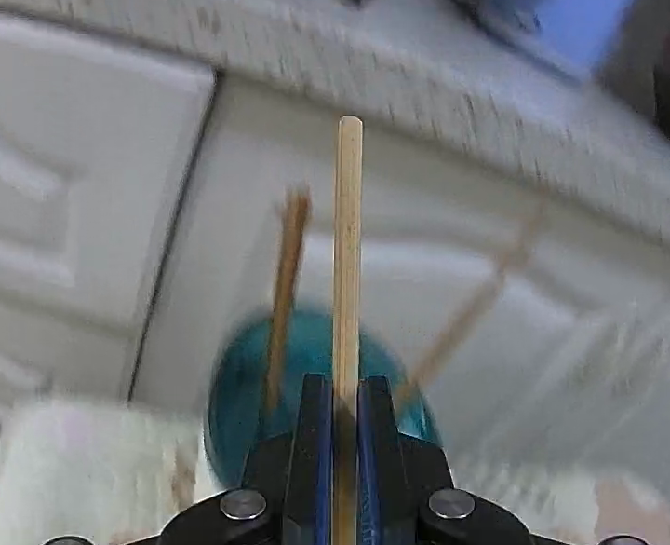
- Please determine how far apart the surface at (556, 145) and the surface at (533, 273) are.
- The surface at (533, 273) lies at a distance from the surface at (556, 145) of about 12.9cm.
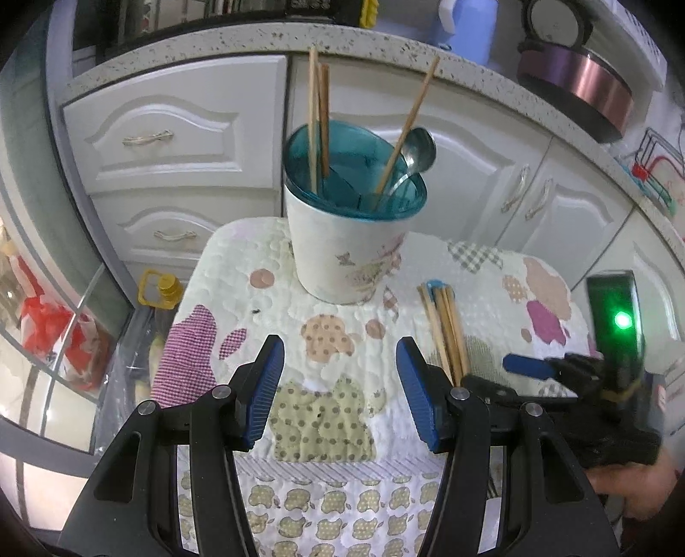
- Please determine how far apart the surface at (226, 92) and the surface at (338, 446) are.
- The surface at (338, 446) lies at a distance from the surface at (226, 92) of about 41.2cm.
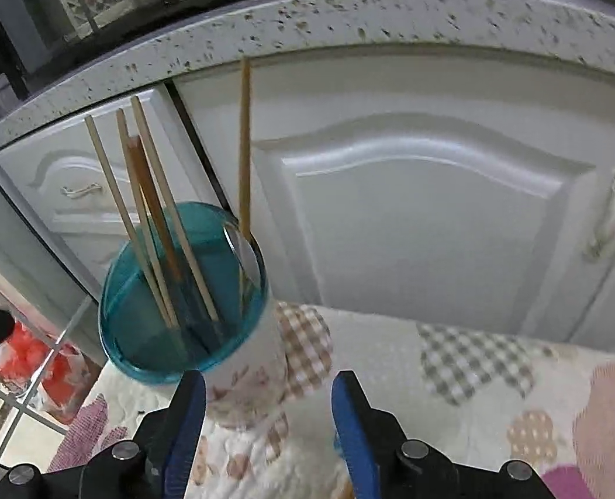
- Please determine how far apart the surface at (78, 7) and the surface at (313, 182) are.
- The surface at (313, 182) lies at a distance from the surface at (78, 7) of about 40.5cm.
